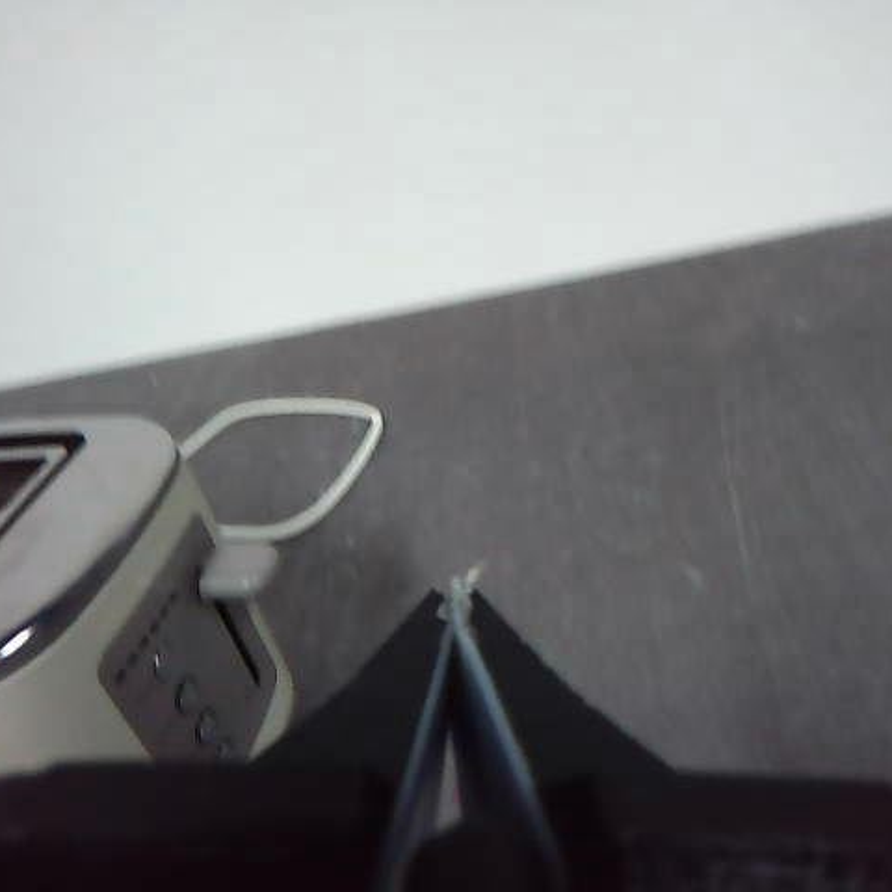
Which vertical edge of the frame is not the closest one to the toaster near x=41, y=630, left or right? right
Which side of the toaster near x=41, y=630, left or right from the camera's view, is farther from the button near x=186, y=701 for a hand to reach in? left
